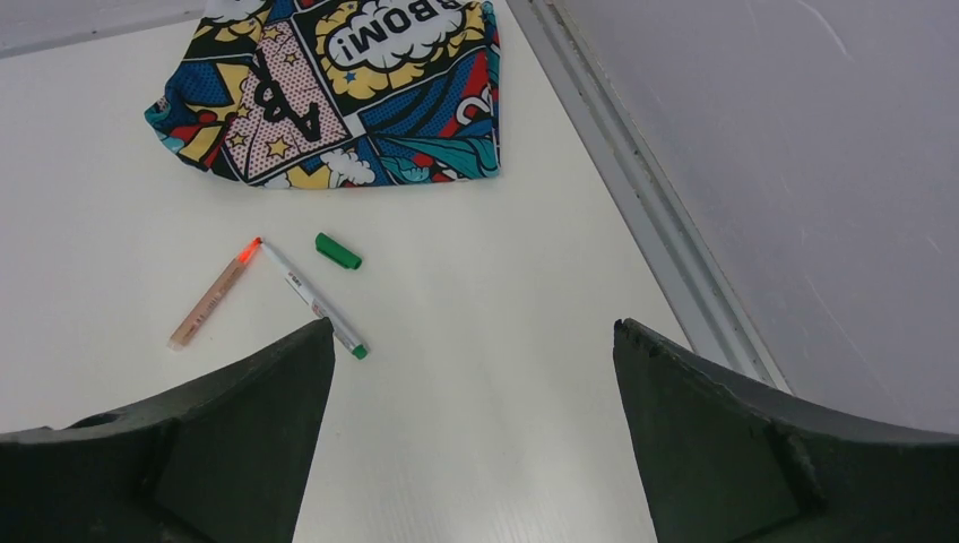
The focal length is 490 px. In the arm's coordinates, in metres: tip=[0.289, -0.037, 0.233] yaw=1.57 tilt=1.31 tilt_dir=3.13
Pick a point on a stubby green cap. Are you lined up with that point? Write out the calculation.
Stubby green cap: at (330, 249)
Spot straight below the gripper: (467, 422)
Offset right in the image ≈ -0.111 m
Offset up in the image ≈ 0.134 m
Image right, in the arm's axes = (cos(yaw), sin(yaw)) = (cos(1.57), sin(1.57)) = (0.001, 1.000)
Image up, in the arm's axes = (-sin(yaw), cos(yaw)) = (-1.000, 0.001)
Move = offset right * image right + offset up * image up = -0.111 * (0.001, 1.000) + 0.134 * (-1.000, 0.001) = (-0.134, -0.111) m
New position = tip + move = (0.289, -0.037) + (-0.134, -0.111) = (0.155, -0.148) m
Distance to move = sqrt((-0.134)^2 + (-0.111)^2) = 0.174 m
Lined up (within 0.02 m)? 0.174 >= 0.02, so no
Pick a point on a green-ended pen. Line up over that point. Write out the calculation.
Green-ended pen: at (318, 302)
Spot straight below the gripper: (467, 422)
Offset right in the image ≈ -0.116 m
Offset up in the image ≈ 0.089 m
Image right, in the arm's axes = (cos(yaw), sin(yaw)) = (cos(1.57), sin(1.57)) = (0.001, 1.000)
Image up, in the arm's axes = (-sin(yaw), cos(yaw)) = (-1.000, 0.001)
Move = offset right * image right + offset up * image up = -0.116 * (0.001, 1.000) + 0.089 * (-1.000, 0.001) = (-0.089, -0.116) m
New position = tip + move = (0.289, -0.037) + (-0.089, -0.116) = (0.200, -0.153) m
Distance to move = sqrt((-0.089)^2 + (-0.116)^2) = 0.146 m
Already lined up (within 0.02 m)? 0.146 >= 0.02, so no
